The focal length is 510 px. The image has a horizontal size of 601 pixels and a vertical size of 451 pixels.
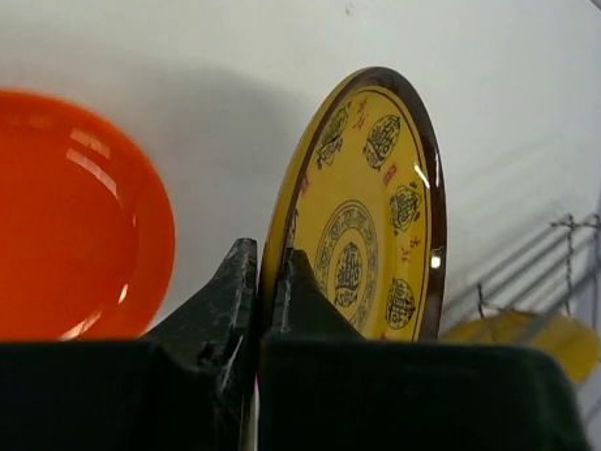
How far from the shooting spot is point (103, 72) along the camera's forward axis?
0.848ft

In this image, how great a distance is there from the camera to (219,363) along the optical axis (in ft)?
0.228

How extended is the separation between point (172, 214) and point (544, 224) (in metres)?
0.482

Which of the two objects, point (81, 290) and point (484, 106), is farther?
point (484, 106)

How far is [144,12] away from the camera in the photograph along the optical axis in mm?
265

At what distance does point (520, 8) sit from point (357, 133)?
15.75 inches

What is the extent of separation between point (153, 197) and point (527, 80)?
422 millimetres

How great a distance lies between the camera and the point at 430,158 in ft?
0.739

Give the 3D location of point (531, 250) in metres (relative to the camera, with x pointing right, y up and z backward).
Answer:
(0.266, -0.029, -0.593)

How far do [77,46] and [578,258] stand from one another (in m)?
0.663

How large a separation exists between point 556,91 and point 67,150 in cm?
52.2

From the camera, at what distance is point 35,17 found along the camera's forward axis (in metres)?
0.234

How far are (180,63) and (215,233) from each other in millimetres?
105

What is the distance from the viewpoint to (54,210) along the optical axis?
0.251 m

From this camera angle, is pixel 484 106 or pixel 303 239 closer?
pixel 303 239

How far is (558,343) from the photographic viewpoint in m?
0.399

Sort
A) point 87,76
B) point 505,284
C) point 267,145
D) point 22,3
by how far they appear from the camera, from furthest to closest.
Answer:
point 505,284 → point 267,145 → point 87,76 → point 22,3

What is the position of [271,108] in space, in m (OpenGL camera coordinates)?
(-0.019, 0.076, -0.329)

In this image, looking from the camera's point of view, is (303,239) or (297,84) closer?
(303,239)

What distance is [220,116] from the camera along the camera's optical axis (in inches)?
12.06

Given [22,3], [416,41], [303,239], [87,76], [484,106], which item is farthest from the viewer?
[484,106]

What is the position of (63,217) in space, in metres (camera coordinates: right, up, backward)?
(-0.119, 0.004, -0.254)

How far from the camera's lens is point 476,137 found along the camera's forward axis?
1.578 ft
